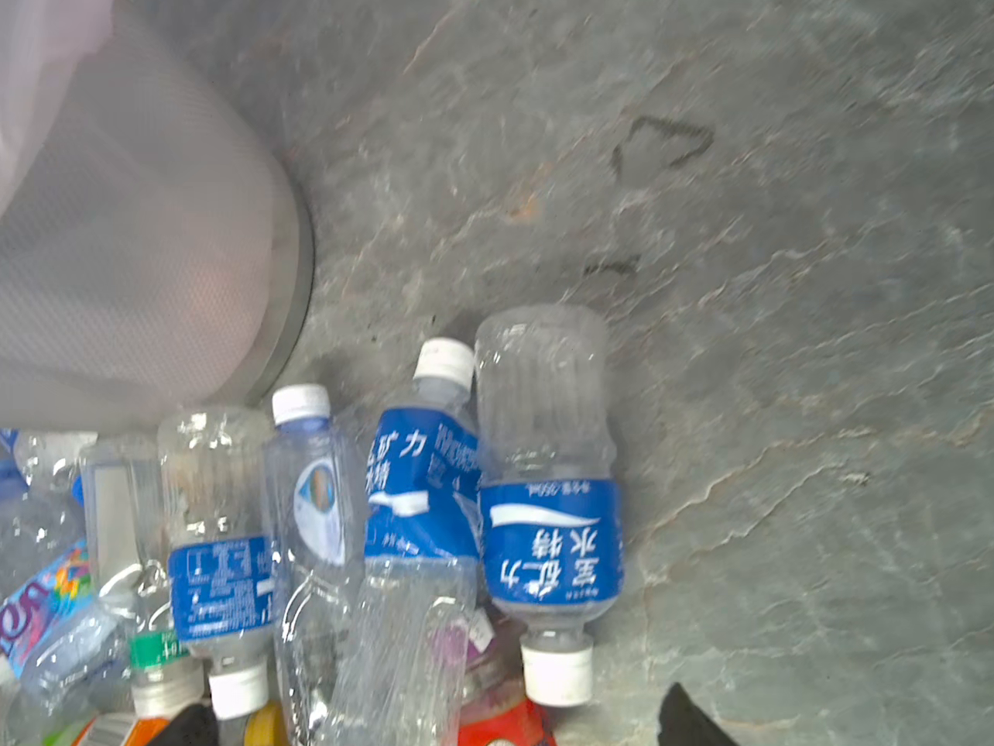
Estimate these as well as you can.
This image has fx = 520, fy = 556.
Does the width of the blue-labelled bottle located at (551, 499) exceed 10 centimetres?
a: Yes
b: No
b
How far is the blue-labelled bottle located at (551, 499) from where the picture was taken?
a: 22 centimetres
b: 33 centimetres
c: 52 centimetres
d: 14 centimetres
a
